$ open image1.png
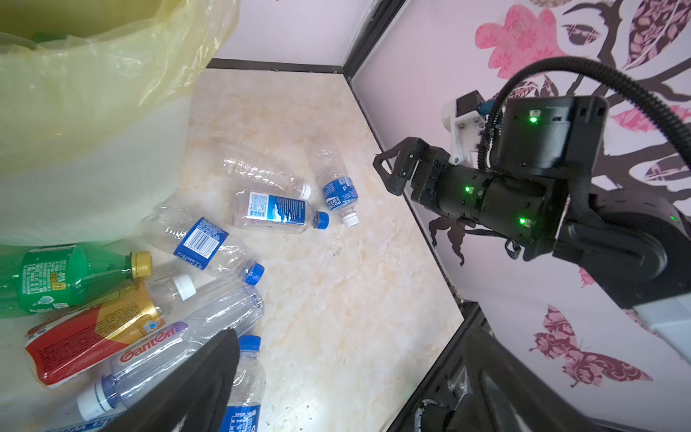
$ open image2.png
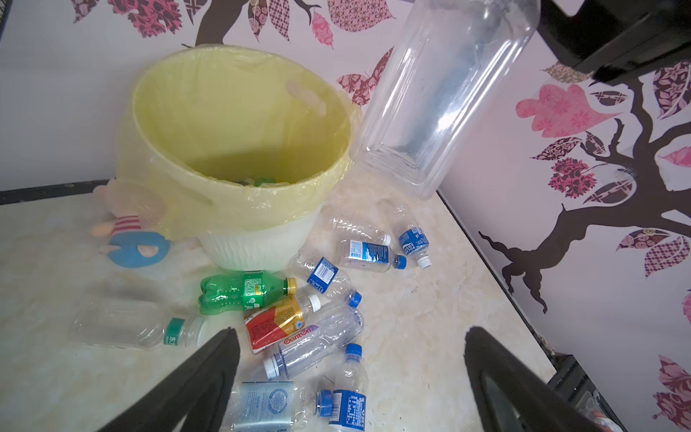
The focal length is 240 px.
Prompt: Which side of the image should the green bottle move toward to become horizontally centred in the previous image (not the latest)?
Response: right

